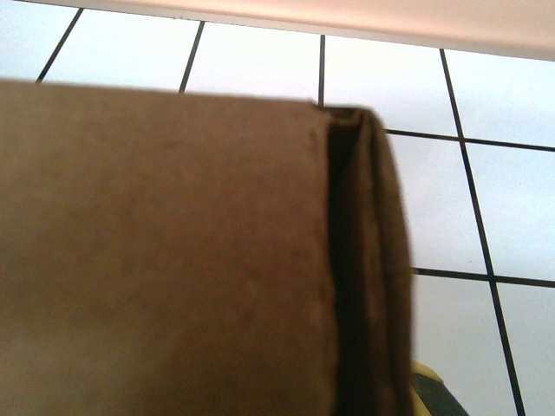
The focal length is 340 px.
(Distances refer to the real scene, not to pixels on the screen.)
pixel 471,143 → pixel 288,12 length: 7 inches
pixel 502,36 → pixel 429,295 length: 10 inches
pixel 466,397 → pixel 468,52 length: 10 inches
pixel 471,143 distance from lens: 9 inches
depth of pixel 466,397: 6 inches
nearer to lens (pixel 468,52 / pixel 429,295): Pixel 429,295
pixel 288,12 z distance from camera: 11 inches
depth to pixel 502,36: 12 inches
